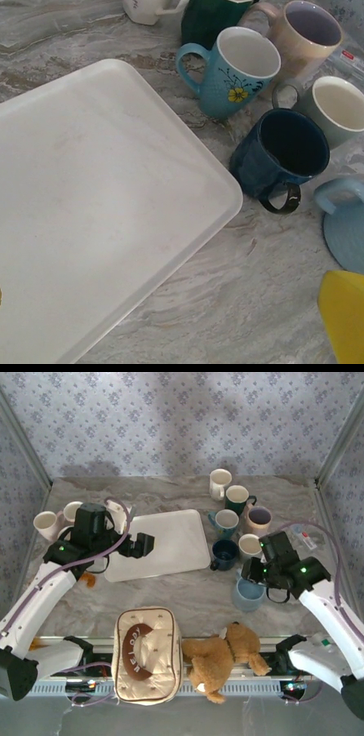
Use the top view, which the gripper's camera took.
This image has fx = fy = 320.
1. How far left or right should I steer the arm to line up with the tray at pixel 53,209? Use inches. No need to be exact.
Centering the tool tip on the tray at pixel 53,209 calls for a sideways translation of 4 inches left.
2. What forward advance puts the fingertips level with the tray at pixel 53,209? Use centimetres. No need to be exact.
Depth-wise, along the approach, the tray at pixel 53,209 lies in front of the fingers by 22 centimetres.
